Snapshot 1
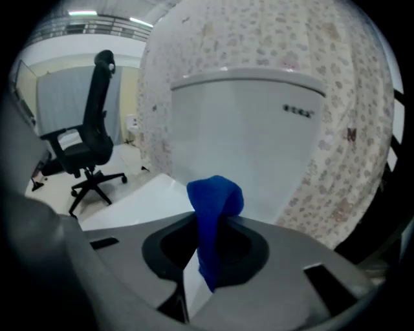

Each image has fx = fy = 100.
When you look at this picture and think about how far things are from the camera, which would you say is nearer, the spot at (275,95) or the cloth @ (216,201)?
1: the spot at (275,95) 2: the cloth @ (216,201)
2: the cloth @ (216,201)

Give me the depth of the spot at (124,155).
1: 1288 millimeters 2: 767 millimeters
1: 1288 millimeters

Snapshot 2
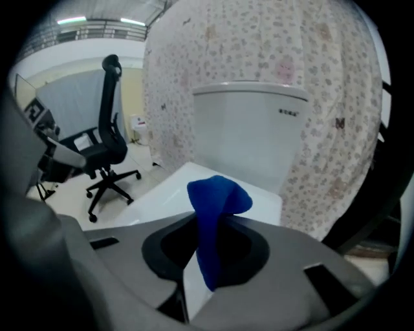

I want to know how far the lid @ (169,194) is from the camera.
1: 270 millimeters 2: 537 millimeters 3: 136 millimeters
1: 270 millimeters

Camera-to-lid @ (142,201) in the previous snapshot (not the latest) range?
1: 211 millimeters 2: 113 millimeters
1: 211 millimeters

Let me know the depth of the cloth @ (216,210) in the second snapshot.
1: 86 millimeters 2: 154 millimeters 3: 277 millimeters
1: 86 millimeters

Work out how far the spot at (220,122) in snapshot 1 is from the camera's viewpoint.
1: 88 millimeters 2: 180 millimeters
2: 180 millimeters

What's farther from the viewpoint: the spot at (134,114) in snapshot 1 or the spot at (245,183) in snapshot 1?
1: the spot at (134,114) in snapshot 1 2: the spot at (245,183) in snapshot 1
1: the spot at (134,114) in snapshot 1

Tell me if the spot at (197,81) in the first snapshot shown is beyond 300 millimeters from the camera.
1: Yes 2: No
2: No

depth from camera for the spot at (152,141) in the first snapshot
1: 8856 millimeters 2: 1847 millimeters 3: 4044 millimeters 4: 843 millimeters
4: 843 millimeters

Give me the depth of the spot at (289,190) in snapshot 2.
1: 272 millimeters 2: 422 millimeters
2: 422 millimeters

